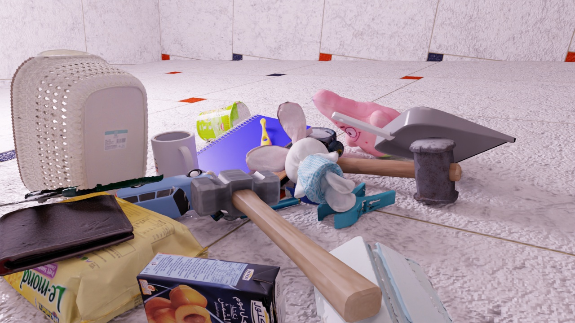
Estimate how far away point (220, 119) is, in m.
0.927
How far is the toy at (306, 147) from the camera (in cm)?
61.9
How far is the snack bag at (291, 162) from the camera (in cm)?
71.6
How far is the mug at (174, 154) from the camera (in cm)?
72.3
